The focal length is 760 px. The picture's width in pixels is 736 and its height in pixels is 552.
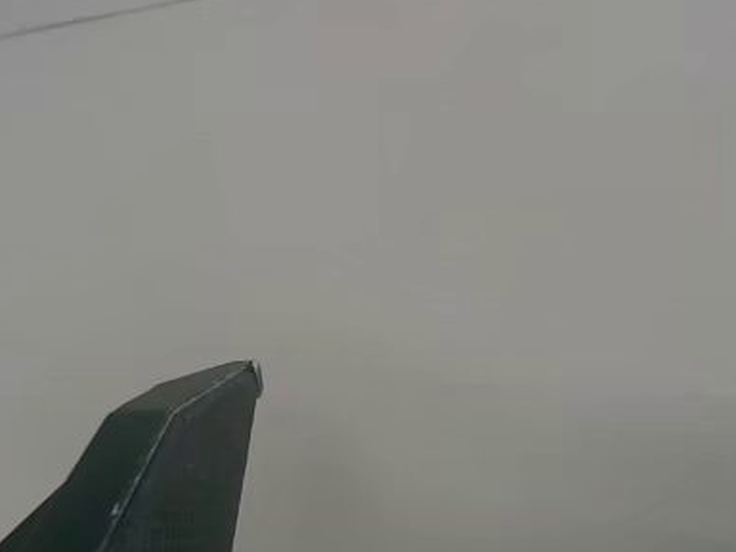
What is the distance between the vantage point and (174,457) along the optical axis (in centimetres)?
7.3

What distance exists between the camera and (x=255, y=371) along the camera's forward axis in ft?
0.336

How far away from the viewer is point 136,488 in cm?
6.5

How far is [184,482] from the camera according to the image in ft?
0.243

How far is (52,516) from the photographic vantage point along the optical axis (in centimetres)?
6.3

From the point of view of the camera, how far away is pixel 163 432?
0.071 metres

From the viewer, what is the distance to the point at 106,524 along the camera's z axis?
0.202 ft
